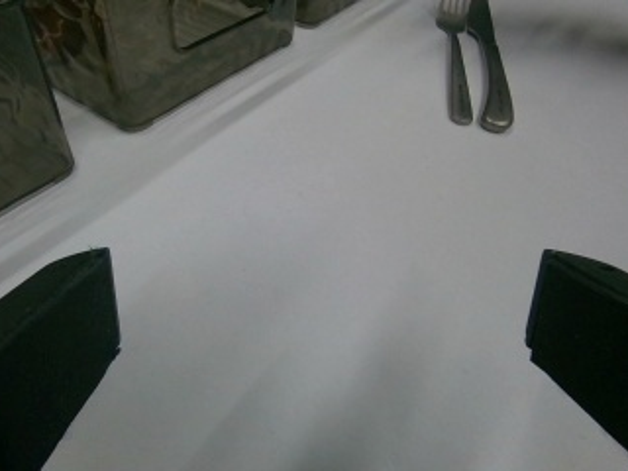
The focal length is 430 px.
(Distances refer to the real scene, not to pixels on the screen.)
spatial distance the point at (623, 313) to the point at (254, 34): 246 mm
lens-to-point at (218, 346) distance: 148 mm
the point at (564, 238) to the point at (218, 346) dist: 166 mm
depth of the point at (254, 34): 258 mm
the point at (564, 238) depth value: 208 mm
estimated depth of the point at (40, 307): 61 mm
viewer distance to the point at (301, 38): 308 mm
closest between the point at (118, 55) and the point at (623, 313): the point at (623, 313)
